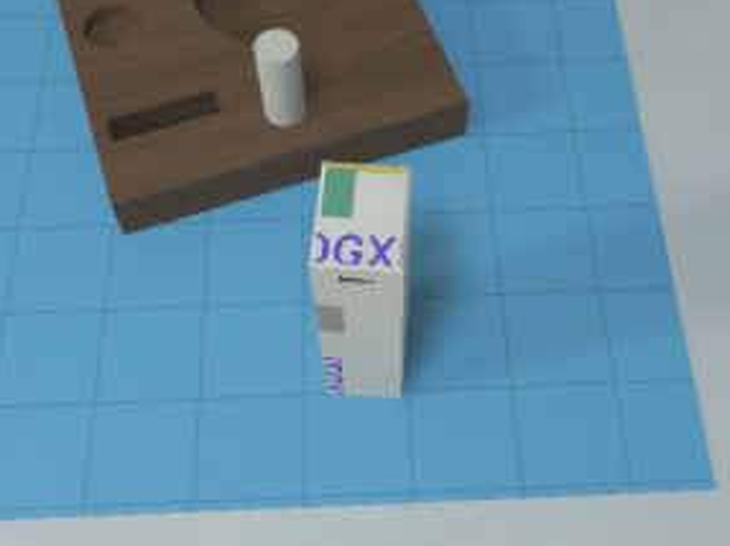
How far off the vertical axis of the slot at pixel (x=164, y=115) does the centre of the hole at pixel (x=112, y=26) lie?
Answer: 1.8 inches
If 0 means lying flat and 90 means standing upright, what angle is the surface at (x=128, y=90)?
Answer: 0°
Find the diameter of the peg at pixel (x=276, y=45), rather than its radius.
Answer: 0.5 inches
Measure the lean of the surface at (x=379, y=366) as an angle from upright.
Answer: 0°
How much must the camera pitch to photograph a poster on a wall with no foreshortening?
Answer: 61°
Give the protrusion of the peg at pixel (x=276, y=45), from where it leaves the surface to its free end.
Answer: 1.2 inches
